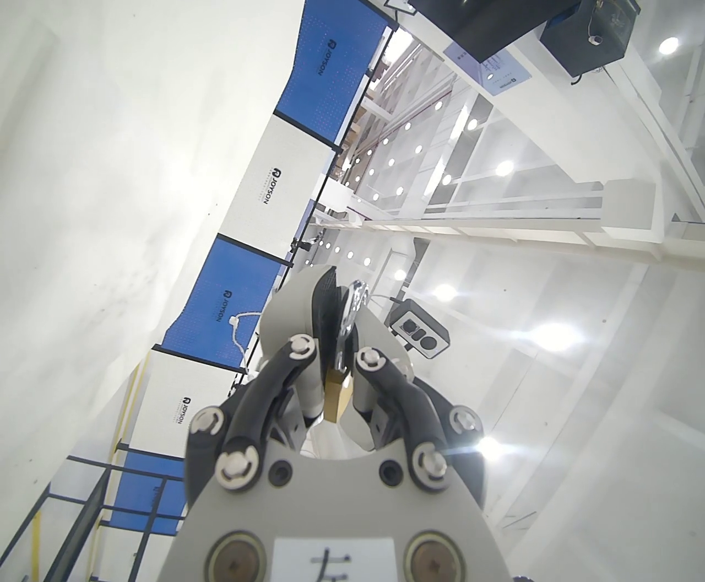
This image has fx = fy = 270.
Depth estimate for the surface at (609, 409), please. Roughly 4.319 m.
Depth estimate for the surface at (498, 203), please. Roughly 7.663 m.
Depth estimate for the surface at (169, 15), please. Roughly 0.109 m.
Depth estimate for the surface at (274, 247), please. Roughly 3.133 m.
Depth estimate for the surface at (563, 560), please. Roughly 4.211 m.
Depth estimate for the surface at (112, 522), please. Roughly 3.764 m.
